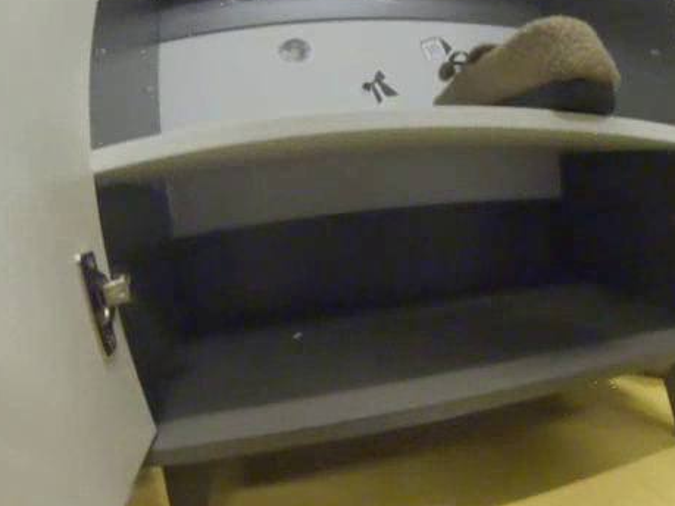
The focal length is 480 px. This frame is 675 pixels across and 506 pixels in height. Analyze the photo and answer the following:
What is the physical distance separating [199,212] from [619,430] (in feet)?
1.413

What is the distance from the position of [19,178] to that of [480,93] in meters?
0.299

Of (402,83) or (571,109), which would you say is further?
(402,83)

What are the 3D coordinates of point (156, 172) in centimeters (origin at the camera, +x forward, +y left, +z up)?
(30.7, 12.4, 6.7)

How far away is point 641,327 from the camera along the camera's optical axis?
312 millimetres

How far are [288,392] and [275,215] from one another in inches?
8.21

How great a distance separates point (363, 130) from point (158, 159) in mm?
113

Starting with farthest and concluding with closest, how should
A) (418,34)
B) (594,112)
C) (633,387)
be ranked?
(418,34)
(633,387)
(594,112)

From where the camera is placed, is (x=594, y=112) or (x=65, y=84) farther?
(x=594, y=112)

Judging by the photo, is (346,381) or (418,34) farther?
(418,34)

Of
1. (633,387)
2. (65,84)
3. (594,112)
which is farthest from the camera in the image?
(633,387)

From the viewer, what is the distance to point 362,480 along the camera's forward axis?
0.306 metres

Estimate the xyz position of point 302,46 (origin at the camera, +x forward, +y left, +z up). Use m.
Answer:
(0.529, 0.049, 0.291)

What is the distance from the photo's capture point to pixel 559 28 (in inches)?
10.03

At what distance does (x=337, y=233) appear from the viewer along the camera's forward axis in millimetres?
453

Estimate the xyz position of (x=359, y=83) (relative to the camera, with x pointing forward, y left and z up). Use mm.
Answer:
(545, -21, 239)

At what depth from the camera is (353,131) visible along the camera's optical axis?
10.03 inches

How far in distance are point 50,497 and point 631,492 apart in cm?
33.6

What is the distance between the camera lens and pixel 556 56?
0.258 metres

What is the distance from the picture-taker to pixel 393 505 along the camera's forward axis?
0.892 feet

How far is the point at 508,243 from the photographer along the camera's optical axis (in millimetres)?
480

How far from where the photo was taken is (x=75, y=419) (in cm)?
17.3

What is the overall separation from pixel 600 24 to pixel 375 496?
0.612 metres
